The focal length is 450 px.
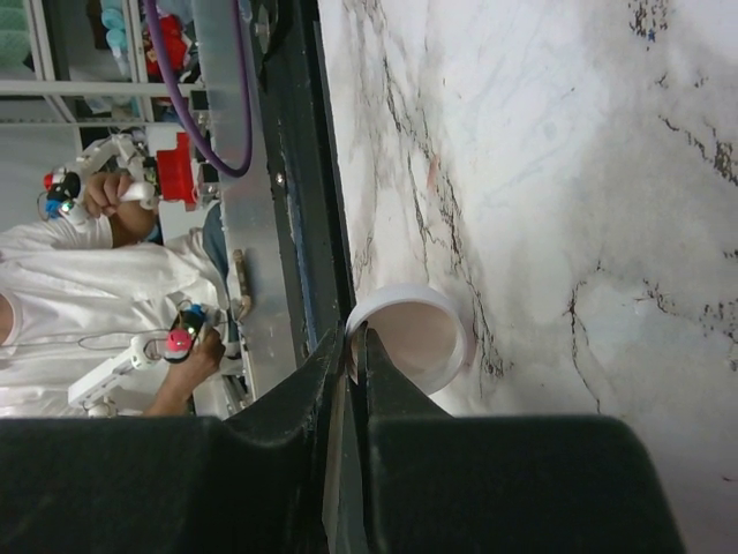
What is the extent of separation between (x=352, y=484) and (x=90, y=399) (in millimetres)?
1012

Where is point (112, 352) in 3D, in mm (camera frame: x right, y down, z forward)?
(-595, 168, 1029)

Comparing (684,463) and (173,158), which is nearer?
(684,463)

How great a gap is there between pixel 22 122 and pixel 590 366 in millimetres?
2586

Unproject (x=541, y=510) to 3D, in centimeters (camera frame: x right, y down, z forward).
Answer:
(1.1, 1.5, 3.0)

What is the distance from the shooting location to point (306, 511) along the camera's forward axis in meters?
0.073

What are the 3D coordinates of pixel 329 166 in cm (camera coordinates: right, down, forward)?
(-2.6, -6.8, 27.4)

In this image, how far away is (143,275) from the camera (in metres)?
1.026

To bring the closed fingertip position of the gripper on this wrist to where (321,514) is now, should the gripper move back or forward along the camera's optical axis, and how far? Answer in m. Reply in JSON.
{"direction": "back", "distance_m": 0.057}

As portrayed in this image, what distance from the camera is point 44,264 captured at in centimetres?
102.6

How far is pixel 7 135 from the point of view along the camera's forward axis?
2001 millimetres

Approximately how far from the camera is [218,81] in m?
0.594

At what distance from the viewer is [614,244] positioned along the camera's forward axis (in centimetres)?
9.5

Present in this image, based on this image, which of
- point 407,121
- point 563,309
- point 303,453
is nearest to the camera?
point 303,453

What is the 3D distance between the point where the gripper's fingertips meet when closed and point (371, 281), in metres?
0.073

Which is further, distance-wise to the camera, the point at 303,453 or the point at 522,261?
the point at 522,261

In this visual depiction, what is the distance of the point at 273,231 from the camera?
0.407 meters

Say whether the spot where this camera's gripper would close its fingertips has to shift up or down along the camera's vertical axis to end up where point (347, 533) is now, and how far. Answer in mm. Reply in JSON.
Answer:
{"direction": "down", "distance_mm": 167}

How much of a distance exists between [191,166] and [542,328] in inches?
39.08

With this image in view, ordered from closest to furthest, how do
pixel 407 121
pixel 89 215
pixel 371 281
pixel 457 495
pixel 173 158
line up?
pixel 457 495
pixel 407 121
pixel 371 281
pixel 89 215
pixel 173 158

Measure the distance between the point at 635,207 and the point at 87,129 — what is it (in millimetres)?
2576

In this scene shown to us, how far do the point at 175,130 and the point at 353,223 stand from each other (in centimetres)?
220.4

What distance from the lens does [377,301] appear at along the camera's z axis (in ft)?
0.477

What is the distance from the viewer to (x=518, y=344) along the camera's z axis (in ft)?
0.420

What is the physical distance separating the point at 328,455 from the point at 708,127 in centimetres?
9.8

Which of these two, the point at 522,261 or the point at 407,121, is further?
the point at 407,121

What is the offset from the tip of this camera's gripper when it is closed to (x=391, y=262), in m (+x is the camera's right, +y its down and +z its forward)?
(0.014, -0.027, 0.047)
